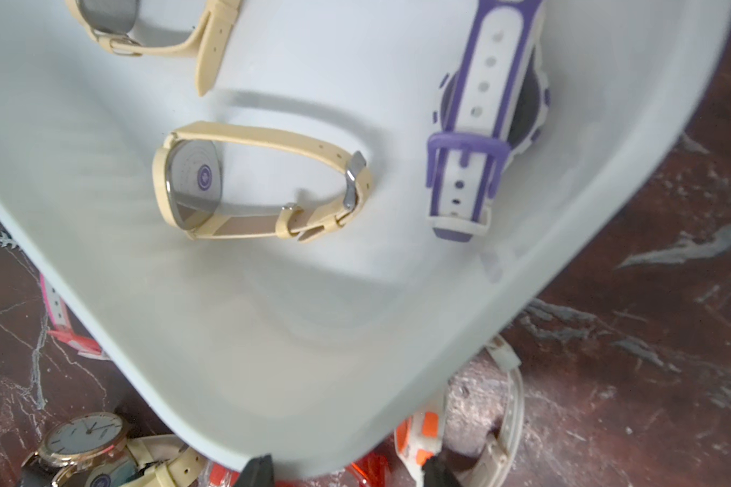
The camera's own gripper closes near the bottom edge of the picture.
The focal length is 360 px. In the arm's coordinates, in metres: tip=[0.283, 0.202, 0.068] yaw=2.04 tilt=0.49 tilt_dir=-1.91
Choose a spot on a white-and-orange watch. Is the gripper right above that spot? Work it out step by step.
White-and-orange watch: at (423, 436)
Where the gripper would land: (345, 474)
Gap right in the picture ≈ 0.017 m
Gap up in the picture ≈ -0.001 m
Picture right, in the arm's axes = (cos(yaw), sin(yaw)) = (cos(2.04), sin(2.04)) = (-0.452, 0.892)
Picture up, in the arm's axes = (-sin(yaw), cos(yaw)) = (-0.892, -0.452)
Move = gap right × picture right + gap up × picture up = 0.017 × (-0.452, 0.892) + (-0.001) × (-0.892, -0.452) = (-0.007, 0.016) m
New position = tip + move = (0.283, 0.202) + (-0.007, 0.016) = (0.276, 0.218) m
Distance to move = √((-0.007)² + 0.016²) = 0.017 m
Lined up (within 0.02 m)? 0.017 < 0.02, so yes
